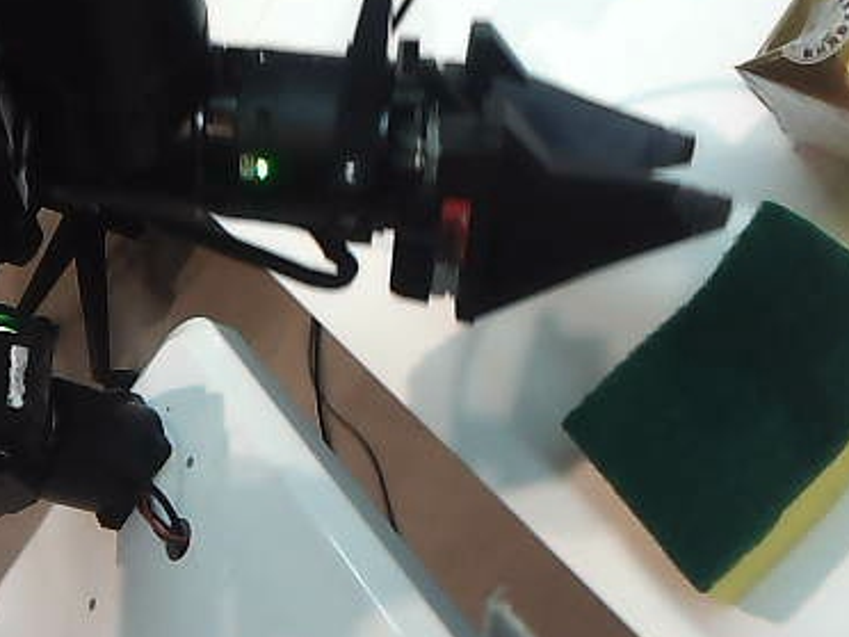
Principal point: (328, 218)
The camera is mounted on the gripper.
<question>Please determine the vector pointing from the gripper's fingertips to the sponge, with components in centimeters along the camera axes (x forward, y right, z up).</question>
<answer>(21.0, 14.7, -0.6)</answer>
